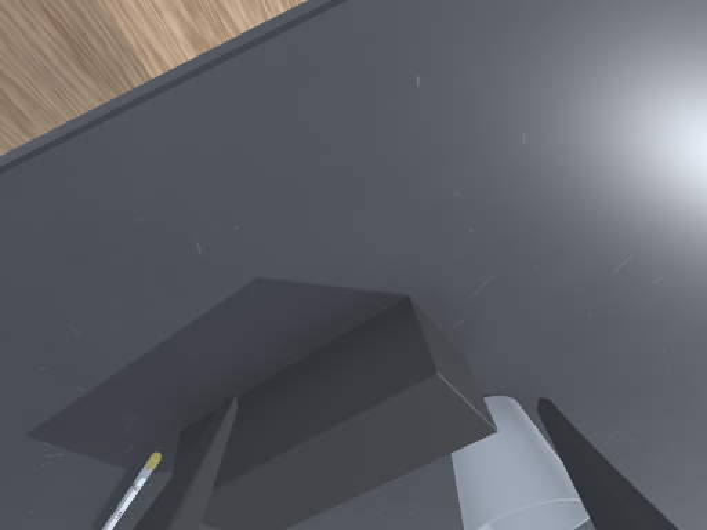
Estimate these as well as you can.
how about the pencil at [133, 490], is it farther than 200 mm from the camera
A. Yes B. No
A
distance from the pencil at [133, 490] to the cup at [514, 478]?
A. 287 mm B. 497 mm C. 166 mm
A
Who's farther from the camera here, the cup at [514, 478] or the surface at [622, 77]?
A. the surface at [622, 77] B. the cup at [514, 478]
B
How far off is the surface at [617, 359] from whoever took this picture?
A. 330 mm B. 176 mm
A
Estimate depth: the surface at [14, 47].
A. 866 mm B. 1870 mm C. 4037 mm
A
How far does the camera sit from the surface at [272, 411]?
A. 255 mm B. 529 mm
A
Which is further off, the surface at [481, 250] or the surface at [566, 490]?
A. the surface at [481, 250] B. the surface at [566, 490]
B
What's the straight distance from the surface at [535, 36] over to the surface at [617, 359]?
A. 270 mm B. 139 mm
A
